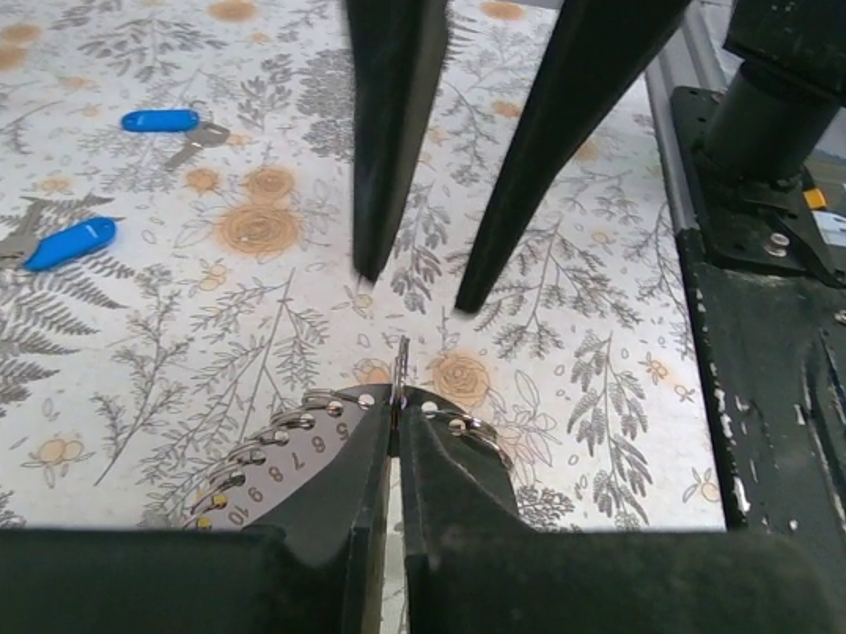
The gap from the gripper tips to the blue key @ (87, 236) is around 23.9 cm.
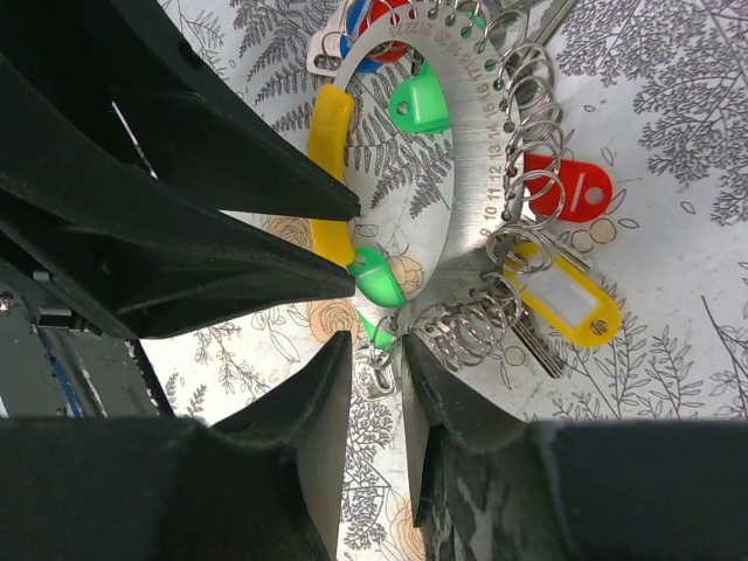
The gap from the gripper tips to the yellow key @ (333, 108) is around 10.7 cm.
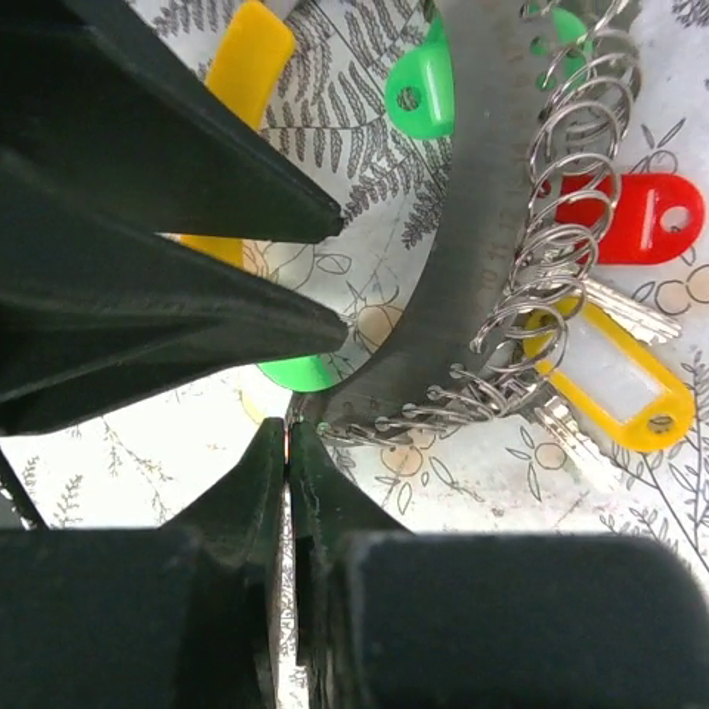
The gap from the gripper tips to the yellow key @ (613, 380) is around 8.5 cm.
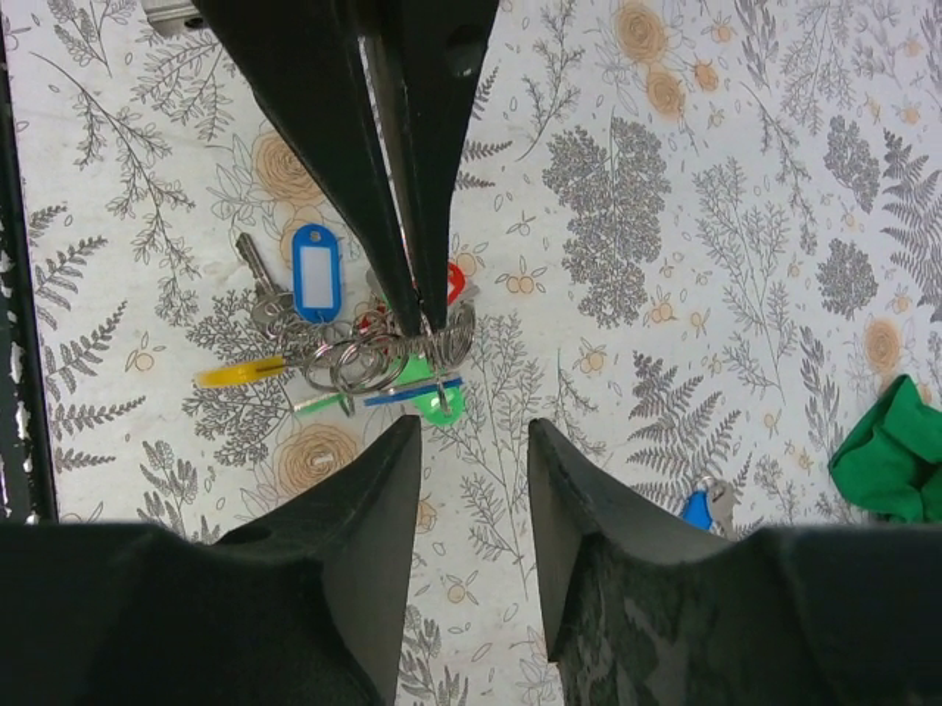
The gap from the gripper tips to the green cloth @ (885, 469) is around 39.3 cm.
